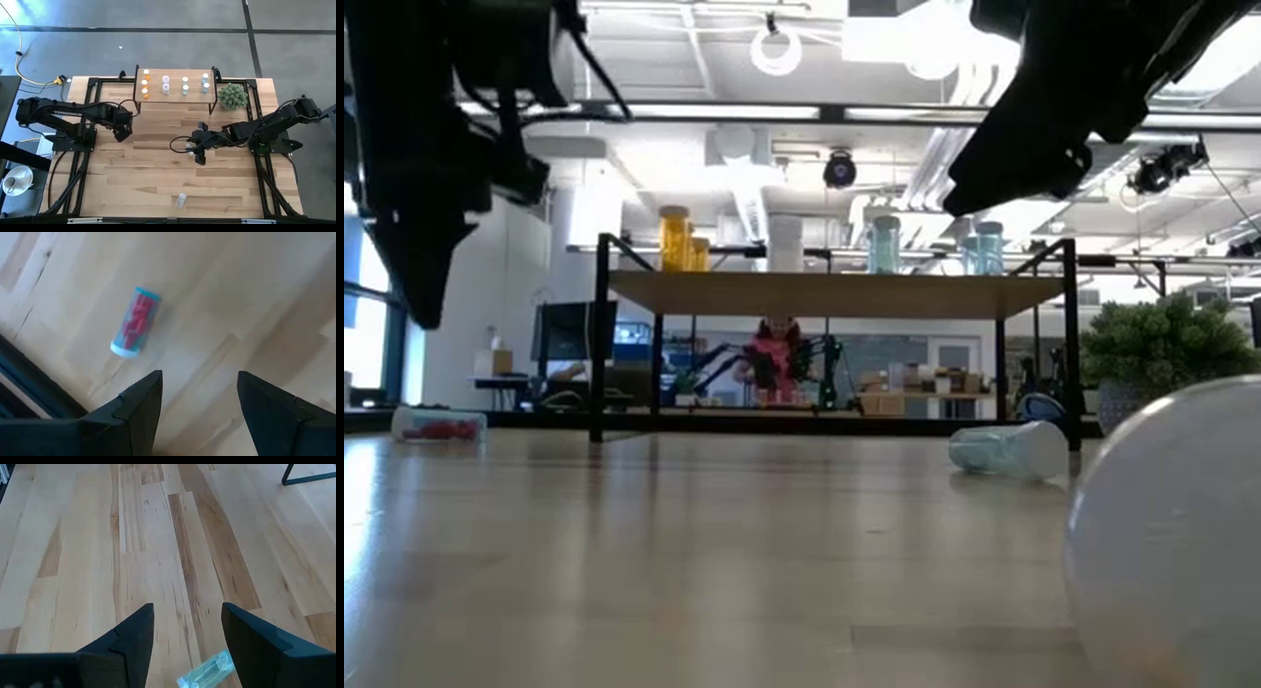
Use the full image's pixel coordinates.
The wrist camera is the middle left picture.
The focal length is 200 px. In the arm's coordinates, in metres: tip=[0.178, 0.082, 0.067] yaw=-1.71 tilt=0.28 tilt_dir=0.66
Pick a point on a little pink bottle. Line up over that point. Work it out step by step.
Little pink bottle: pixel (134, 322)
Spot straight below the gripper: (214, 352)
Error right in the picture ≈ -0.079 m
Error up in the picture ≈ 0.028 m
Picture right, in the arm's axes = (cos(yaw), sin(yaw)) = (cos(-1.71), sin(-1.71)) = (-0.139, -0.990)
Picture up, in the arm's axes = (-sin(yaw), cos(yaw)) = (0.990, -0.139)
Move = error right × picture right + error up × picture up = -0.079 × (-0.139, -0.990) + 0.028 × (0.990, -0.139) = (0.039, 0.074) m
New position = tip + move = (0.178, 0.082) + (0.039, 0.074) = (0.217, 0.156) m
Distance to move = √(0.039² + 0.074²) = 0.084 m
Lined up to begin with (within 0.02 m)? 0.084 ≥ 0.02, so no
